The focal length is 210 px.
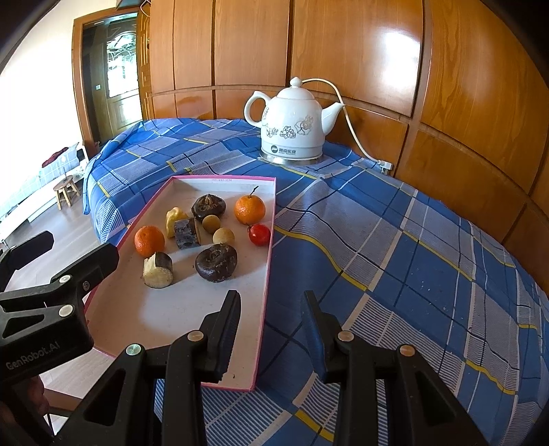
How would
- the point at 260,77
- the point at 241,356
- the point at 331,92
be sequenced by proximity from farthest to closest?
the point at 260,77 → the point at 331,92 → the point at 241,356

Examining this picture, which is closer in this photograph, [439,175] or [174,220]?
[174,220]

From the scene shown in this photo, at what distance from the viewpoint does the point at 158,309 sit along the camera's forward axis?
189 millimetres

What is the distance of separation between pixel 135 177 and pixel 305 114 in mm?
407

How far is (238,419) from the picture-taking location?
0.122 metres

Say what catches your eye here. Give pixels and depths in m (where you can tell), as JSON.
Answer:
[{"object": "white kettle", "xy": [292, 127], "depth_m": 0.386}, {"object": "wooden wall panels", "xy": [377, 69]}]

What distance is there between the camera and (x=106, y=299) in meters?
0.183

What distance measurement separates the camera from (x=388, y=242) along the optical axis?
284mm

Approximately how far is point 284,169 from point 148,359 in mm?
408

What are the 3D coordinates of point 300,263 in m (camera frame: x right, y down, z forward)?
(0.033, 0.026, 0.228)

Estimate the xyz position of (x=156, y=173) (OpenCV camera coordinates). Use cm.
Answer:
(-24.7, -14.4, 39.5)

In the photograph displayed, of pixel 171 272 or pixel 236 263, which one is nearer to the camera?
pixel 171 272

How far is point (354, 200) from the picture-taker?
1.147 feet

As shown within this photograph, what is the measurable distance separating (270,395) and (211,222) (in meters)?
0.208

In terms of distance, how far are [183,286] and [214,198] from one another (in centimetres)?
13.4

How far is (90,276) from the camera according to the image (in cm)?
8.1

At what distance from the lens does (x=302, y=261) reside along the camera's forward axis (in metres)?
0.230

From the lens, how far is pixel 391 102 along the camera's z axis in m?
0.370
